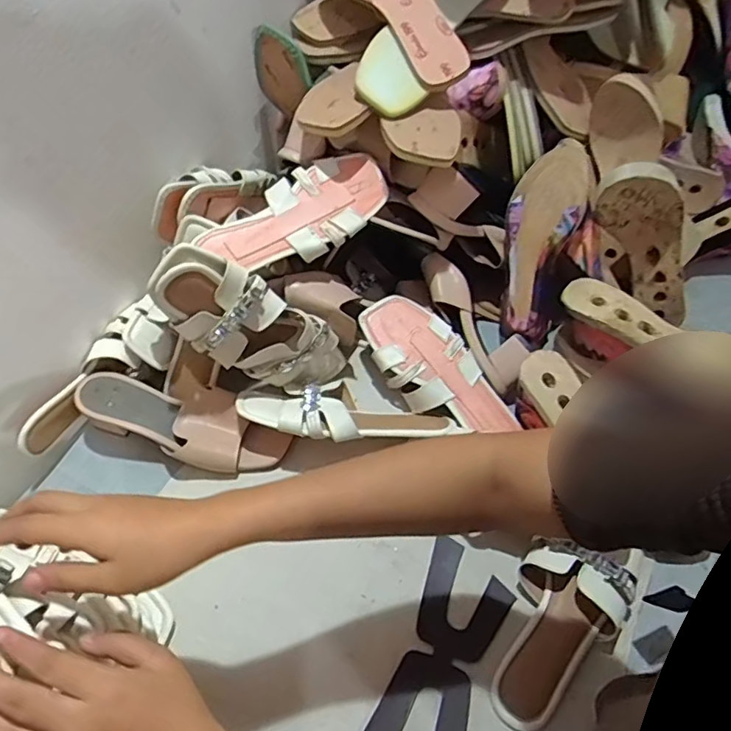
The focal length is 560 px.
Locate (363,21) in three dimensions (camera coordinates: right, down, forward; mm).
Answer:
(-2, -417, 680)

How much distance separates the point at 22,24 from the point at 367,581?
56.7 centimetres

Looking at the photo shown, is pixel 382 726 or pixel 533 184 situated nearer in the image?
pixel 382 726

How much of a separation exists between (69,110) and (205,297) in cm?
19.4

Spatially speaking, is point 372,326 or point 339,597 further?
point 372,326

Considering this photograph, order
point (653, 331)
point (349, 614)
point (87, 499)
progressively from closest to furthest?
point (87, 499)
point (349, 614)
point (653, 331)

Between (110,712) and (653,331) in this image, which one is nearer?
(110,712)

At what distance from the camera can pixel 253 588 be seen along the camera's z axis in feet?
1.898

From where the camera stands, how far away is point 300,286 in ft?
2.081

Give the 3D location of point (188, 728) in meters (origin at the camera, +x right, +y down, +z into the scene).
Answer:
(-0.106, 0.218, 0.337)

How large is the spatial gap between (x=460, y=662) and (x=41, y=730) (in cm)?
35.5

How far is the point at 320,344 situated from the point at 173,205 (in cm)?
21.1

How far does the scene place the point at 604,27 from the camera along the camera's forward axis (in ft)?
2.346

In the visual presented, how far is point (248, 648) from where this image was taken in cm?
54.7

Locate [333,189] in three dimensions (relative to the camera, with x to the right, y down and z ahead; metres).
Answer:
(-0.036, -0.195, 0.622)

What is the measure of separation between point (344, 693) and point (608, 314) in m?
0.474

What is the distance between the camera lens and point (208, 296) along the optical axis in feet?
1.774

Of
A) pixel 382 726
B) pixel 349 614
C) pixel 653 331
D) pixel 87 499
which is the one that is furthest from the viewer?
pixel 653 331

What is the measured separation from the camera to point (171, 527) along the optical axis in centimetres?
35.6

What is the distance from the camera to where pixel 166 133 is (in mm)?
594

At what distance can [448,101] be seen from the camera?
666 mm

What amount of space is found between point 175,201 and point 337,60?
26.8 centimetres

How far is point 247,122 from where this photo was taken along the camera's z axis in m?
0.718
